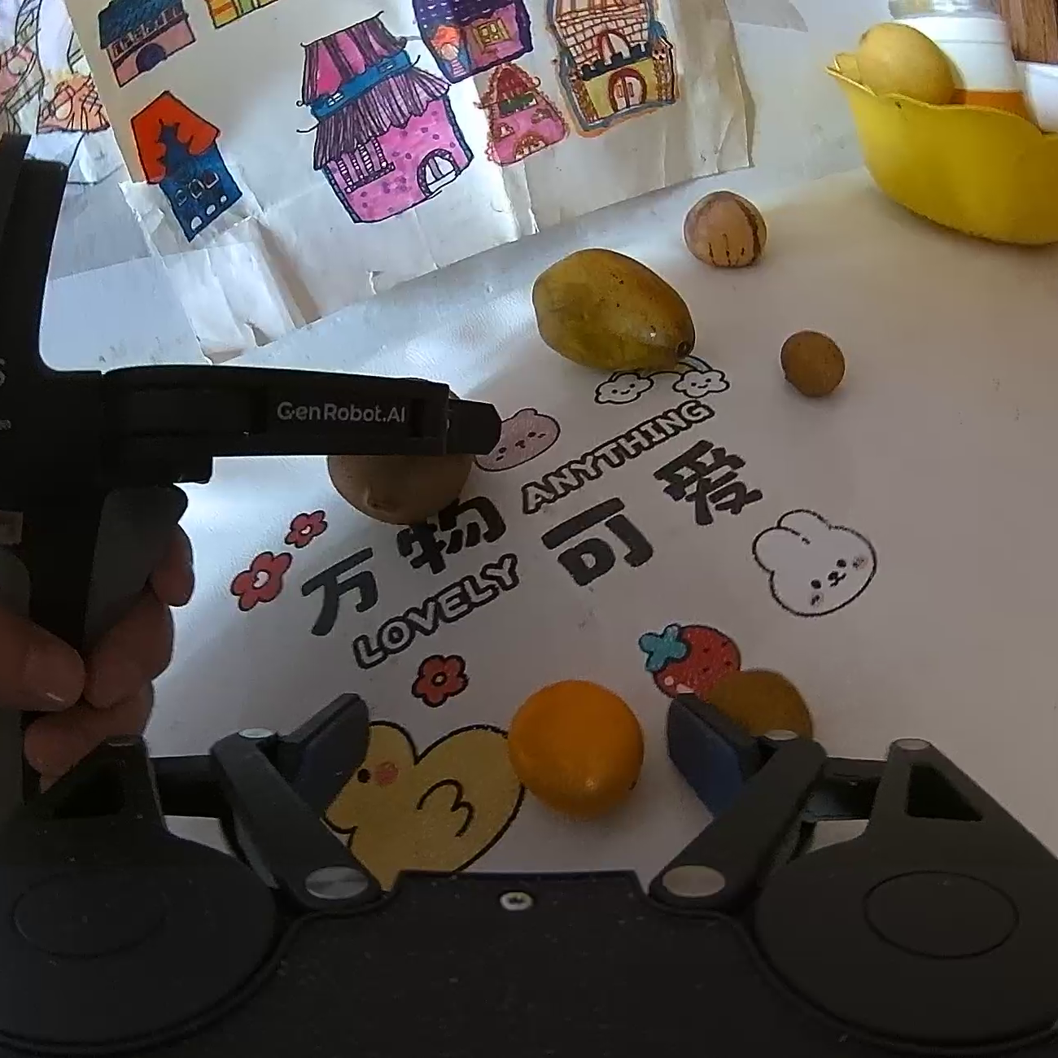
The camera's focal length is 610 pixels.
If a depth map placed the large mottled yellow-brown fruit @ column 606, row 313 at the distance where the orange @ column 574, row 736 really is, would the mapped distance for the large mottled yellow-brown fruit @ column 606, row 313 be too low or too high?
a: too low
b: too high
a

Were the photo printed and hung upside down on a wall, which of the large mottled yellow-brown fruit @ column 606, row 313 or the orange @ column 574, row 736 would be seen nearer the ceiling?
a: the large mottled yellow-brown fruit
b: the orange
b

Would the orange @ column 574, row 736 need a longer hook than the large mottled yellow-brown fruit @ column 606, row 313 to pull it in to the camera?
a: yes
b: no
b

